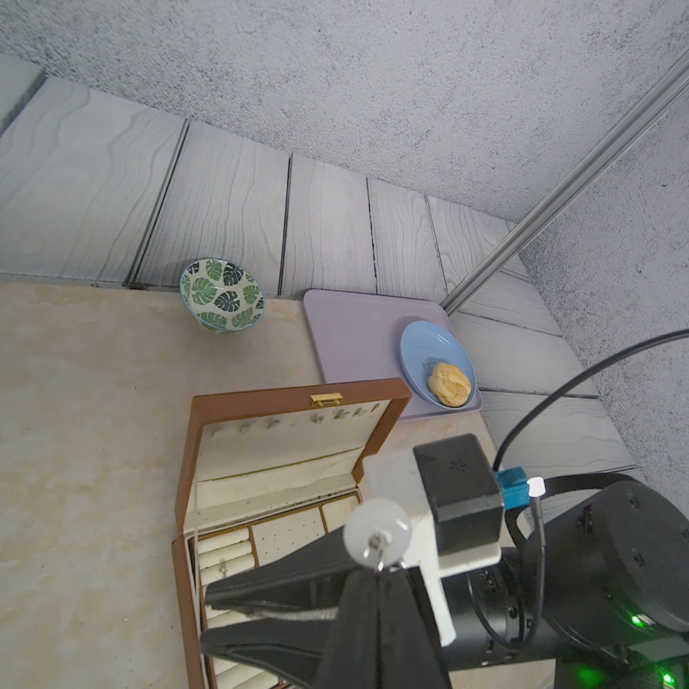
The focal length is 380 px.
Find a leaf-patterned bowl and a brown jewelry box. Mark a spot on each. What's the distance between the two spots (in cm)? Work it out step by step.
Leaf-patterned bowl: pixel (219, 290), depth ≈ 62.1 cm
Brown jewelry box: pixel (277, 448), depth ≈ 41.9 cm
Difference across the image ≈ 24.0 cm
Depth difference = 62.1 − 41.9 = 20.2 cm
Total distance = √(difference across the image² + depth difference²) = √(24.0² + 20.2²) = 31.4 cm
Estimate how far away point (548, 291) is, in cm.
79.7
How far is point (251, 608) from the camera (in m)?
0.180
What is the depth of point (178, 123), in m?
0.462
